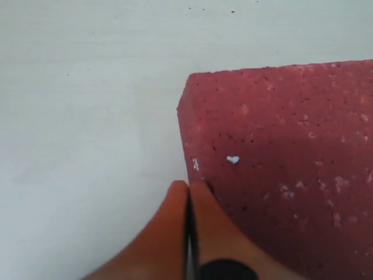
Q: Is the loose brick at [285, 163] less than 63 millimetres away from the gripper tips or not? (Y/N)
A: Y
